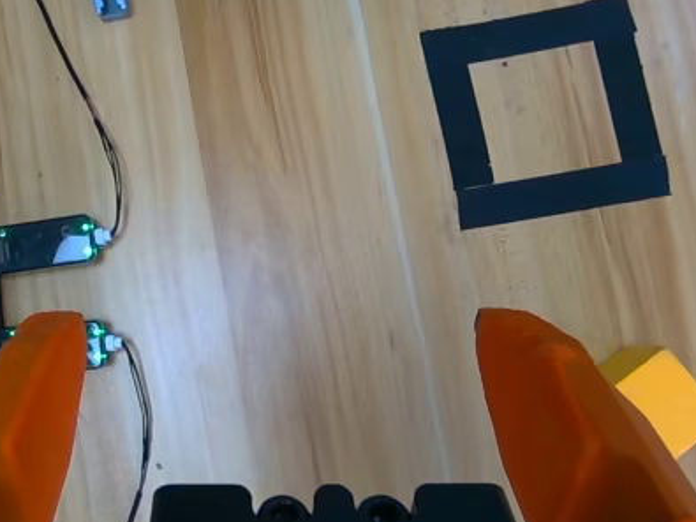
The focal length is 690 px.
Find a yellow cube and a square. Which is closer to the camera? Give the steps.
Yellow cube: pixel (649, 376), depth ≈ 28.9 cm
Square: pixel (601, 23), depth ≈ 33.9 cm
Compare the depths: 28.9 < 33.9
Closer to the camera: yellow cube
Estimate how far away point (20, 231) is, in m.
0.34
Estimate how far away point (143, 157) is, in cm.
34.8
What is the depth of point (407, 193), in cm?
33.9
